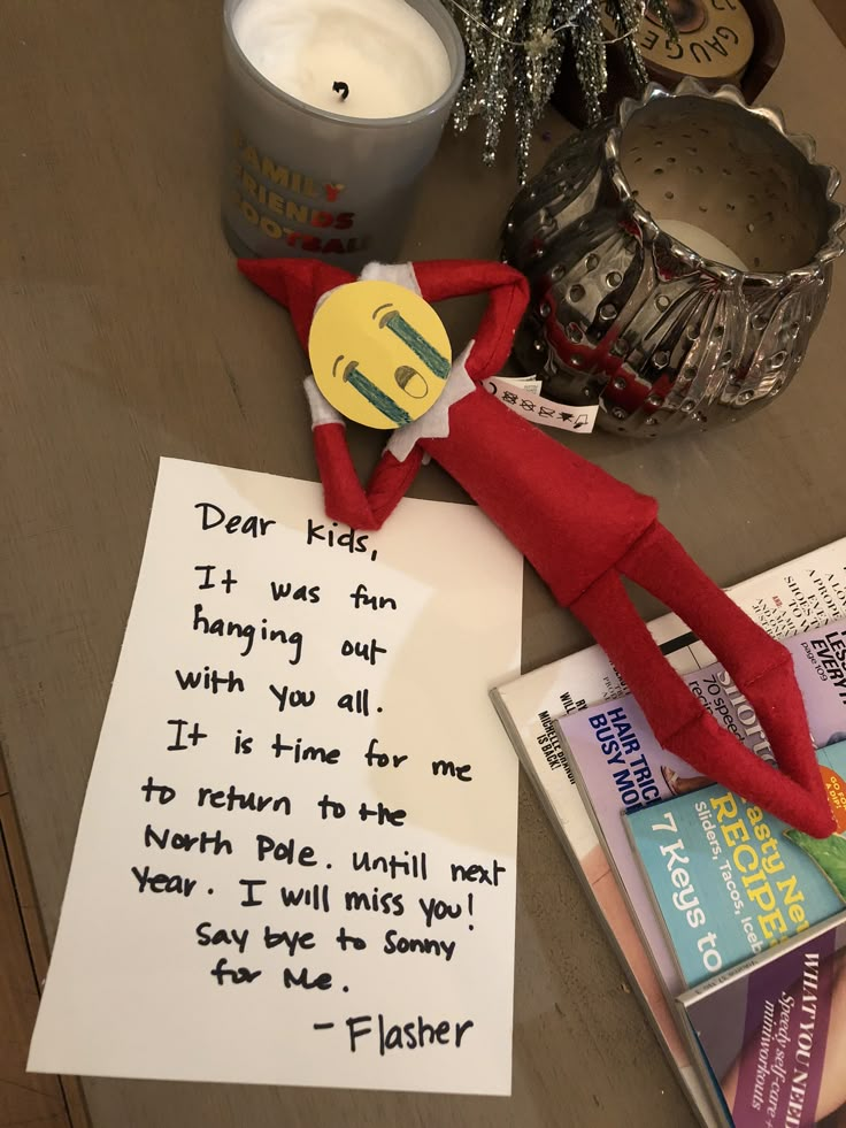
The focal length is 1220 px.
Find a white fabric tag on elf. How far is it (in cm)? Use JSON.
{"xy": [541, 406], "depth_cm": 48.1}
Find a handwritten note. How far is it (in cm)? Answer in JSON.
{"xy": [300, 804], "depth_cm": 41.9}
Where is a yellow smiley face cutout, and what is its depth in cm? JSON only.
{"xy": [378, 353], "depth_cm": 44.1}
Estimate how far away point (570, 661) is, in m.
0.460
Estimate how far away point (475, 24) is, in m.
0.473
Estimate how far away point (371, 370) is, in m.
0.442
